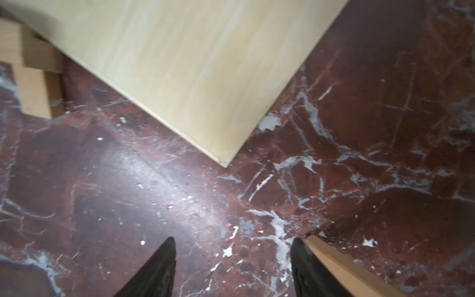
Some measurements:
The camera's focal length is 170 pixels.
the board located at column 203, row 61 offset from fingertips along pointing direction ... 7.2 cm
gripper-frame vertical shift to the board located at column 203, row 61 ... Up by 8.7 cm
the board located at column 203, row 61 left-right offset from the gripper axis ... Left by 2.2 cm
